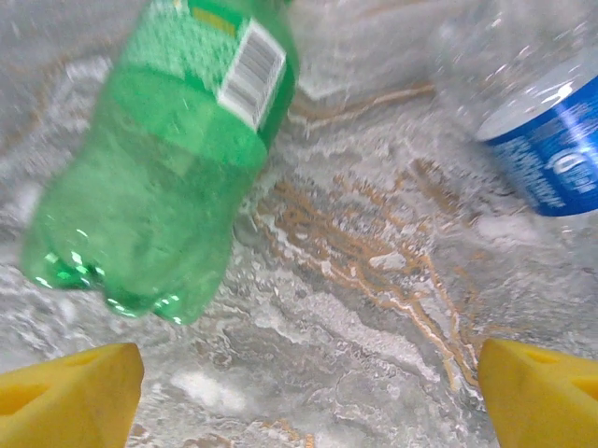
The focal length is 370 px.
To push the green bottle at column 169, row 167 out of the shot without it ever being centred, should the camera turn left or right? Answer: right
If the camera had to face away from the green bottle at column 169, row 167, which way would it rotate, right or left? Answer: right
